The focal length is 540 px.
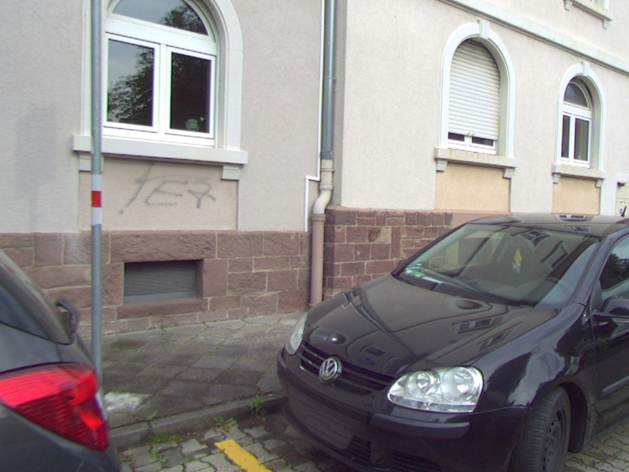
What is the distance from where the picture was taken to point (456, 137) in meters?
7.97

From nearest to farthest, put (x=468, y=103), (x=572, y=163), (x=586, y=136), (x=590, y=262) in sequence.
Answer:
(x=590, y=262), (x=468, y=103), (x=572, y=163), (x=586, y=136)

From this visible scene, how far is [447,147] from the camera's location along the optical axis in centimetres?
744

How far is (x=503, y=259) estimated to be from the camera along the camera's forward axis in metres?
4.85

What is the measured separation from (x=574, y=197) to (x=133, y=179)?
7.82 metres

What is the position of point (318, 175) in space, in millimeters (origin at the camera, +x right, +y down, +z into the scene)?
(59, -713, 6639)

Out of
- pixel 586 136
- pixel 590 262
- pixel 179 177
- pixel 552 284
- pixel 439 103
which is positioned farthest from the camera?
pixel 586 136

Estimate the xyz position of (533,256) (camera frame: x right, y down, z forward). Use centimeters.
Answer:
(187, 17, 450)

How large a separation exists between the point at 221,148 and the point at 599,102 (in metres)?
7.93

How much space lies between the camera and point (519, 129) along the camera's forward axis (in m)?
8.53

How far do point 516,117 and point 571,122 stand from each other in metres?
2.00

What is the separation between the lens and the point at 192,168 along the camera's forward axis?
579cm

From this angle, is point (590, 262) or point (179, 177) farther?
point (179, 177)

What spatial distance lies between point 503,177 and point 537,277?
429 cm

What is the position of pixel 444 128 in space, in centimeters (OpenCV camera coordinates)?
(181, -145, 745)

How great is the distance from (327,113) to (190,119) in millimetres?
1608

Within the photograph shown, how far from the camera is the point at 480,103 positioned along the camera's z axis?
319 inches

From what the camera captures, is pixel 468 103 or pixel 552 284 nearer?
pixel 552 284

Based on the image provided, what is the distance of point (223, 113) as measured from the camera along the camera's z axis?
5869 millimetres

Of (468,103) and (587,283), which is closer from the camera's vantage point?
(587,283)

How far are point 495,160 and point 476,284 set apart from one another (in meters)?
3.96

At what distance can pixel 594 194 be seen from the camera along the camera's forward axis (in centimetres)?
1014

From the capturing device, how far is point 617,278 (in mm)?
3857
